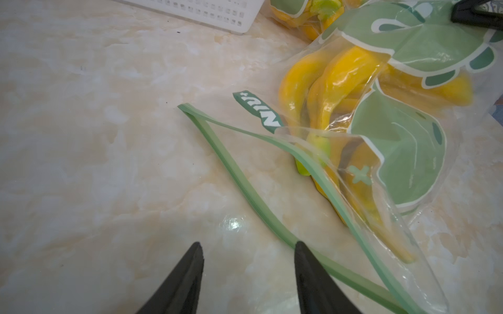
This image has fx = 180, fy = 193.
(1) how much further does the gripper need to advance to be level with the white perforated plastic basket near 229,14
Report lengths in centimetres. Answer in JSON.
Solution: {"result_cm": 25.4}
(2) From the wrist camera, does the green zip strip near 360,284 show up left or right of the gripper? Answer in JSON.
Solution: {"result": "right"}
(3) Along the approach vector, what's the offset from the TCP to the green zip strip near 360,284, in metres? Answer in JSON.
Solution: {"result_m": 0.028}
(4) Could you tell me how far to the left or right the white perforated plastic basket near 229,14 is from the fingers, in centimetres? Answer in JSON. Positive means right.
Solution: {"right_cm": -2.9}
